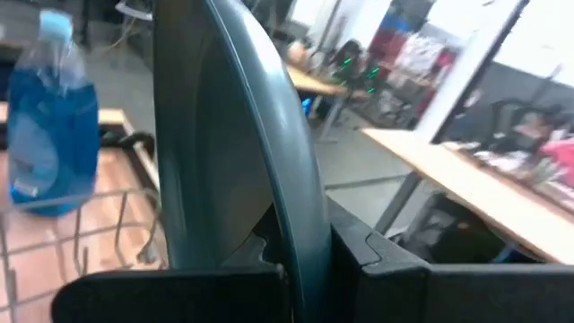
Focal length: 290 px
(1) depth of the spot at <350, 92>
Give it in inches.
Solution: I'd say 126.5 inches.
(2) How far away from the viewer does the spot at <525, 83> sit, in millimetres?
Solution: It's roughly 2239 millimetres from the lens.
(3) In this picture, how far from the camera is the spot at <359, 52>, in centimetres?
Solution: Roughly 341.9 centimetres from the viewpoint.
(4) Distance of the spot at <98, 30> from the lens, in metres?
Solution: Estimated at 3.558 metres.
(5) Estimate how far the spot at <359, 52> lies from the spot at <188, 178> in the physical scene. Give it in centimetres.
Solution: The distance is about 358.0 centimetres.
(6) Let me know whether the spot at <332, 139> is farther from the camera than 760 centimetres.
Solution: No.
